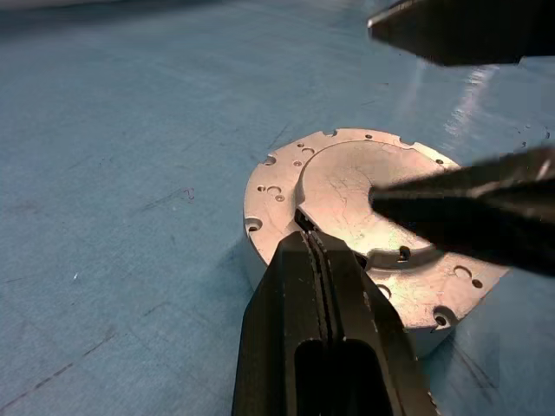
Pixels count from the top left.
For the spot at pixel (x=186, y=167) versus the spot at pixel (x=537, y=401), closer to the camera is the spot at pixel (x=537, y=401).
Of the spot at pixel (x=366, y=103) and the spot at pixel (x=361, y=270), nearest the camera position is the spot at pixel (x=361, y=270).
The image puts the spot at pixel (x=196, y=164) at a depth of 19.9cm.
